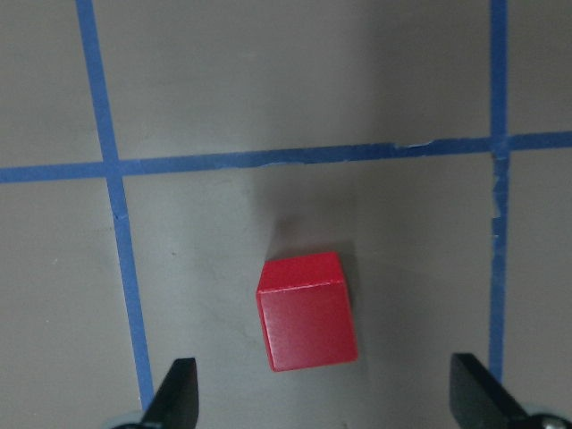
**Question:** Operator question: how far should I jog the arm left/right and up/down to center on the red block in centimetres?
**Answer:** 0.4 centimeters to the left and 0.1 centimeters up.

**Question:** Measured only along the gripper's pointing direction, how far away from the fingertips is the red block?
[a] 5.9 centimeters
[b] 2.8 centimeters
[c] 1.3 centimeters
[d] 0.6 centimeters
**Answer:** a

